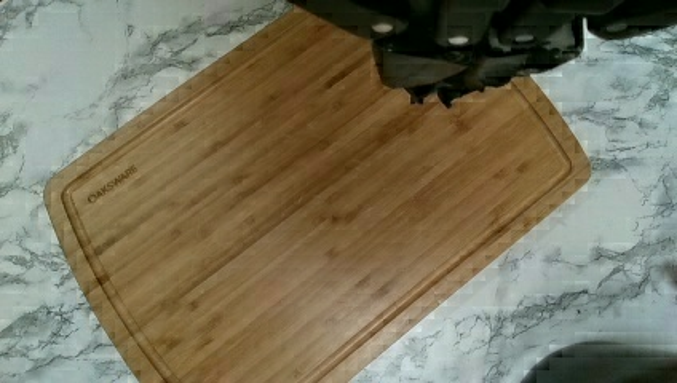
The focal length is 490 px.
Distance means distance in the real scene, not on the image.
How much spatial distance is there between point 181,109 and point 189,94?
0.61 inches

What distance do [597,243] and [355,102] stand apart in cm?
24.5

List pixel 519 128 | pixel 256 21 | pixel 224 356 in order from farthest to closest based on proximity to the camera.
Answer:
1. pixel 256 21
2. pixel 519 128
3. pixel 224 356

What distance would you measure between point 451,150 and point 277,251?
0.175 m

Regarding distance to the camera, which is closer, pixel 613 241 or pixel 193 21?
pixel 613 241

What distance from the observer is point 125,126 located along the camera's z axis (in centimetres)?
45.1

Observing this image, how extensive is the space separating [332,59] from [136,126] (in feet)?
0.621

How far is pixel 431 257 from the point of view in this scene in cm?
41.2

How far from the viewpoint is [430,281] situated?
1.338 ft

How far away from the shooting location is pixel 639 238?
429mm

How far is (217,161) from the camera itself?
0.436m

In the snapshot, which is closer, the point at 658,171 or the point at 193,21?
the point at 658,171

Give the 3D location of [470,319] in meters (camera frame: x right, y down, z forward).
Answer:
(0.104, 0.112, 0.414)

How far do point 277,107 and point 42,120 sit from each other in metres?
0.222

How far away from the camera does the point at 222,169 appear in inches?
17.11

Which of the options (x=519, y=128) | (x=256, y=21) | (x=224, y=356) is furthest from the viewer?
(x=256, y=21)

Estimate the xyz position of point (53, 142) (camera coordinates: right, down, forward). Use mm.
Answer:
(-269, -40, 455)

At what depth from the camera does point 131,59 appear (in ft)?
1.568

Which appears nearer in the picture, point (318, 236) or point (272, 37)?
point (318, 236)

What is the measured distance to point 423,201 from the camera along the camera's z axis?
42.3 cm

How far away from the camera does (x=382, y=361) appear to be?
0.401 meters

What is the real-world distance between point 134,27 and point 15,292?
266 mm

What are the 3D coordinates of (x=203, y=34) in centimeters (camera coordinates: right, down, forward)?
(-14.0, -14.9, 48.5)
